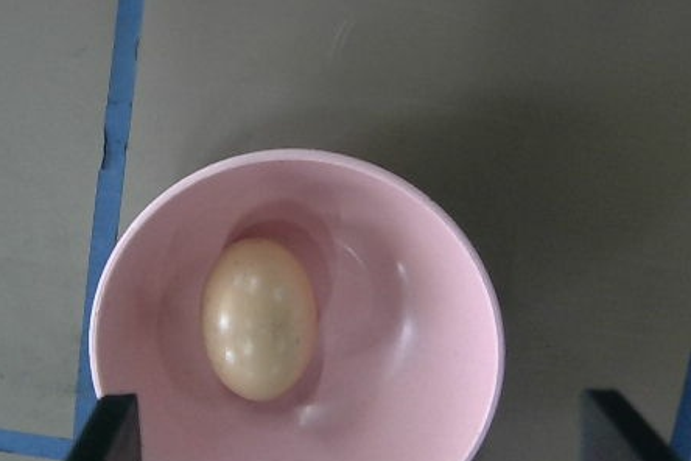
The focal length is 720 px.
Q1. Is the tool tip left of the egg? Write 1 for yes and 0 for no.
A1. 0

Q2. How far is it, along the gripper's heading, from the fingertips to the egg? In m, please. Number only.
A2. 0.094

